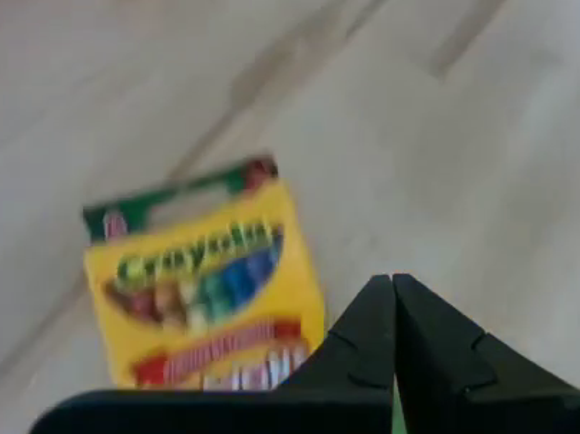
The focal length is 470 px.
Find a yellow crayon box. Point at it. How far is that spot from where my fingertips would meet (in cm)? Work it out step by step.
Where the fingertips would meet: at (393, 292), depth ≈ 11.0 cm
Yellow crayon box: at (205, 285), depth ≈ 14.5 cm
Ahead = object depth - fingertip depth = 14.5 - 11.0 = 3.5 cm
Right of the fingertips ≈ -5.6 cm
Down from the fingertips ≈ 0.4 cm
Total distance = √(ahead² + right² + down²) = √(3.5² + (-5.6)² + 0.4²) = 6.6 cm
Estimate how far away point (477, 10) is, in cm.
20.8
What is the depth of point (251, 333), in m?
0.143
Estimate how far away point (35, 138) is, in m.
0.167
